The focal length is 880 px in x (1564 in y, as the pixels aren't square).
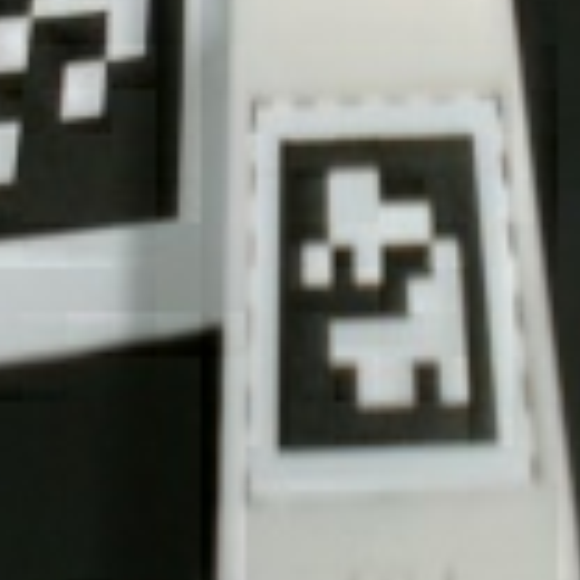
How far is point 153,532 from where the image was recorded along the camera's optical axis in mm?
110

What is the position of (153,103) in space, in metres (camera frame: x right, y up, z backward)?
(-0.020, 0.016, -0.132)

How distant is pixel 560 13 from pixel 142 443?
0.071 metres

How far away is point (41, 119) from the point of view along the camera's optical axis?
13.3 centimetres

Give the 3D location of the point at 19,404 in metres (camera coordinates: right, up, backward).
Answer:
(-0.035, -0.008, -0.118)

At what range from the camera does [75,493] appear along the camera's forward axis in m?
0.113

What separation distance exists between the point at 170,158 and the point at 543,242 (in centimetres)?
5.3

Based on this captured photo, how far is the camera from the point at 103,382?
0.118 metres

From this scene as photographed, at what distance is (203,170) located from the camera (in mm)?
127

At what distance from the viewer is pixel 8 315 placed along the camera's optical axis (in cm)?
12.3

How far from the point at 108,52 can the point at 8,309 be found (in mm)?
28

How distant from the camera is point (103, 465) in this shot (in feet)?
0.373

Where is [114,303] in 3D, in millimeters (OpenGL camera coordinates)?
(-24, -1, -121)

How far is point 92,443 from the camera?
4.53 inches

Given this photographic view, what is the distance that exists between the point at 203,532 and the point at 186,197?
29 millimetres

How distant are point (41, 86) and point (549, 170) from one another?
0.075 meters

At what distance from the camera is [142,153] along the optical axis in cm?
12.9
